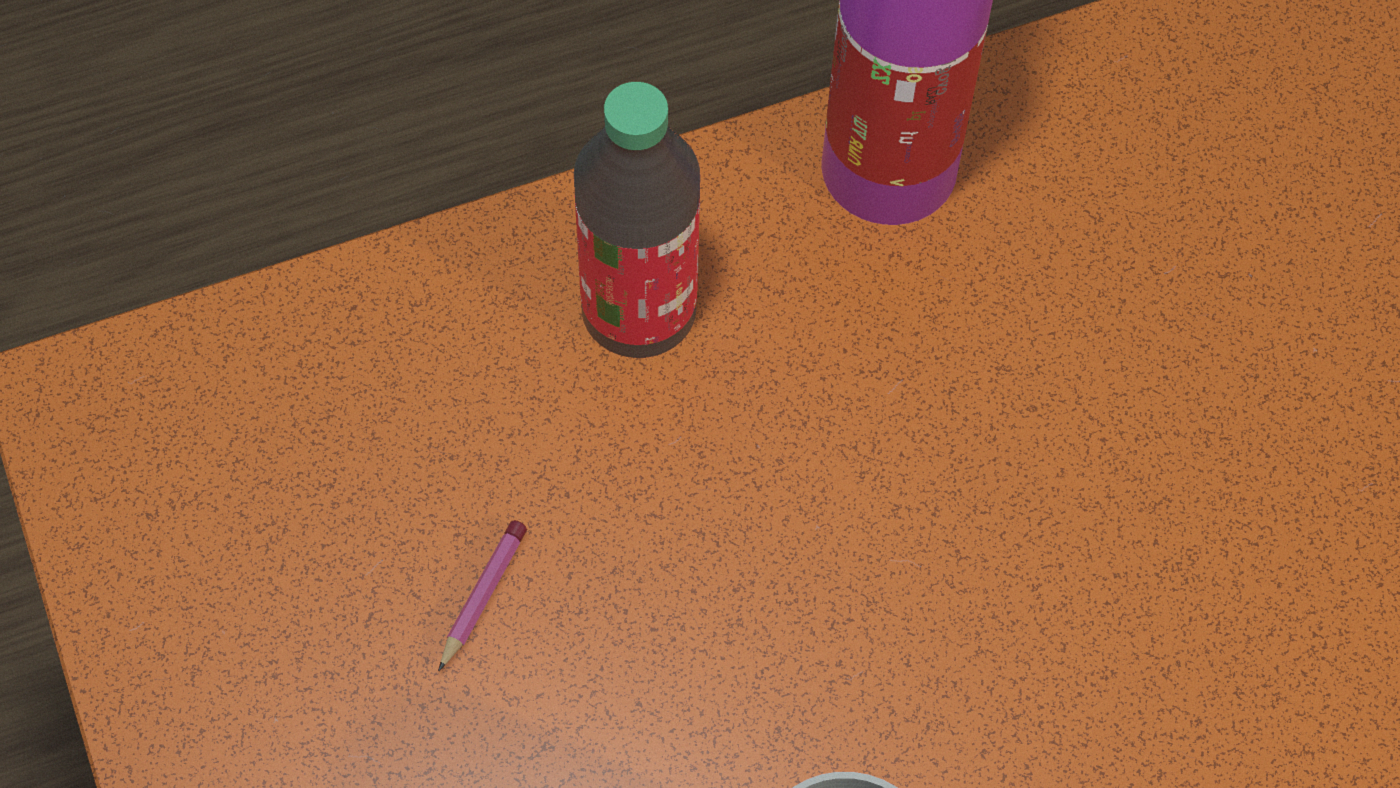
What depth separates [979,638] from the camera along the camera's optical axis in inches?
47.83

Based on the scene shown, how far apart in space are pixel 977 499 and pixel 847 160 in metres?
0.196

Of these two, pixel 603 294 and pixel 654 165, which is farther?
pixel 603 294

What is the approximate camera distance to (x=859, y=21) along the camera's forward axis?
3.884 feet

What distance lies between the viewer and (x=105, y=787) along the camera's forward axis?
1.172 metres

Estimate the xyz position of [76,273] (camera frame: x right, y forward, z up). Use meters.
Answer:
(-0.558, 2.145, 0.108)

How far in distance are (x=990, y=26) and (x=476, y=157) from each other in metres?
0.506

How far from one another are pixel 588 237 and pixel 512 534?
0.158 metres

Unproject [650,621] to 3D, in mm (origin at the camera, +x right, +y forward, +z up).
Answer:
(-25, 1216, -115)

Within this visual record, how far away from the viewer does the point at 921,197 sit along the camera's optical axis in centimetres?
130.6

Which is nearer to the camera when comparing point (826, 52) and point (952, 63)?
point (952, 63)

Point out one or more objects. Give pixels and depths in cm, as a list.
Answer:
- bottle [637, 227]: 116.7 cm

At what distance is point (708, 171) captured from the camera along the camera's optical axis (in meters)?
1.341

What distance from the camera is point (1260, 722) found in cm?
119.7

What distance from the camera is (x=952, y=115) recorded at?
4.086 ft

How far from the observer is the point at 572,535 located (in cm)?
123.7

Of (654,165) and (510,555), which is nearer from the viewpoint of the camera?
(654,165)

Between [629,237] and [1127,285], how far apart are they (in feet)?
0.989
